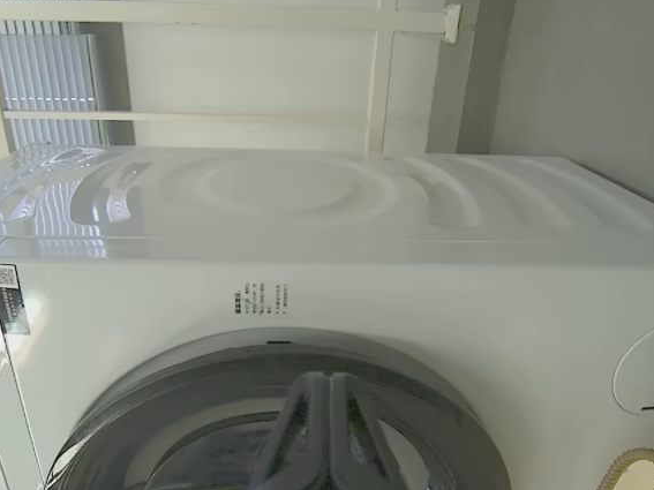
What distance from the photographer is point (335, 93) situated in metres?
1.20

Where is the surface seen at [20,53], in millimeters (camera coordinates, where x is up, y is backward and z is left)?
(372, -1121, 596)

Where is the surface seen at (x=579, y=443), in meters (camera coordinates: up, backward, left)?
(-0.204, -0.578, -0.260)

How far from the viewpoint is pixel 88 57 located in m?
1.14

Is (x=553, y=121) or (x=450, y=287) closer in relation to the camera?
(x=450, y=287)

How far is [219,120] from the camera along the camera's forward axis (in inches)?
46.93

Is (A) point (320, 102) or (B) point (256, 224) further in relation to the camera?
(A) point (320, 102)

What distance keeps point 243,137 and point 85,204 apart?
0.71 m

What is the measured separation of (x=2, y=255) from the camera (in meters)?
0.44

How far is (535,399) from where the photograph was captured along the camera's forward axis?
54.6cm

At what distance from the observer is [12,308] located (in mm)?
451

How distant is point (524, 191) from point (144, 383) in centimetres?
43.7

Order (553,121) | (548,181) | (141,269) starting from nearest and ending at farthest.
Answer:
(141,269) < (548,181) < (553,121)

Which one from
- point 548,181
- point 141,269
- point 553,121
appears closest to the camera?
point 141,269

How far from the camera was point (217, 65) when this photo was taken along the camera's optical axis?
3.796 ft

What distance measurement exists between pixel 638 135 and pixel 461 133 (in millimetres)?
428

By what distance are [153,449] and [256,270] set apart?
0.19 meters

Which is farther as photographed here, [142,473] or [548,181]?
[548,181]

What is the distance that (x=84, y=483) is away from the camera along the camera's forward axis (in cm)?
48.5

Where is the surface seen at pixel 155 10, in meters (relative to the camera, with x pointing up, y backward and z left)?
(0.426, -1.070, 0.313)

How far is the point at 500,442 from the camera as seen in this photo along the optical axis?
565mm

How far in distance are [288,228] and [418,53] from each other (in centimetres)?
79.3

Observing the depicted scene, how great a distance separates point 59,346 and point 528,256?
0.41 m
